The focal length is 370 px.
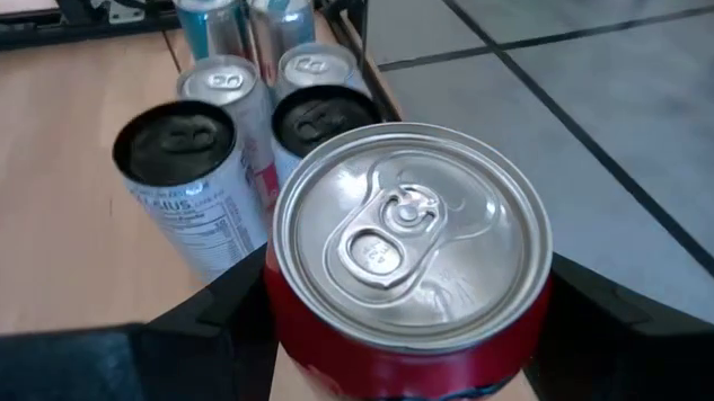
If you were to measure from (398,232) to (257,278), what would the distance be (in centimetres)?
3.3

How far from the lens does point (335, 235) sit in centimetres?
7.7

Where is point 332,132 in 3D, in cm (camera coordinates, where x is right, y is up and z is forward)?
(-1.1, 3.1, 16.8)

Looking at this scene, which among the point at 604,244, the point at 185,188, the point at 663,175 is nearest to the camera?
the point at 185,188

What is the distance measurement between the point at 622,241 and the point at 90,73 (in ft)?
5.090

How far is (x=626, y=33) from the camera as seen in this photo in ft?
6.985

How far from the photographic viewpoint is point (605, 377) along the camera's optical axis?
0.066 metres

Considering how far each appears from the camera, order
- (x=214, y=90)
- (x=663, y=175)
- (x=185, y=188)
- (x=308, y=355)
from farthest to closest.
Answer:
(x=663, y=175) > (x=214, y=90) > (x=185, y=188) > (x=308, y=355)

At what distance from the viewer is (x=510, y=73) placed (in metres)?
1.850

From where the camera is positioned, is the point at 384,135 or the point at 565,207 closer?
the point at 384,135

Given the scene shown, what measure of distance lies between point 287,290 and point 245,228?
0.126m

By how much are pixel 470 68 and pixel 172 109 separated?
6.345 feet

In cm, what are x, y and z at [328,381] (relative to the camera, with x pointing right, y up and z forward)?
(-0.6, -3.6, 7.2)

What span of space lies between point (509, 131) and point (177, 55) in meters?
1.409

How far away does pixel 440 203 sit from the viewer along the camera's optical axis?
8.0 cm

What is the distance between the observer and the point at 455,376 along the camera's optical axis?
0.222 ft

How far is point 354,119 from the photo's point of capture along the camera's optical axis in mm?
175

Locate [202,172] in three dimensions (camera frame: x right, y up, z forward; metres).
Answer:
(-0.065, 0.012, 0.154)

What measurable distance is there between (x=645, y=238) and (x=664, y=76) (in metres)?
1.134

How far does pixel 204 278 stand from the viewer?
0.221 m

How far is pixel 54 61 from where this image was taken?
0.524 m

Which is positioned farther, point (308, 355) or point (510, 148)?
point (510, 148)

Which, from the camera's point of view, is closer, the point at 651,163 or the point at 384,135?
the point at 384,135
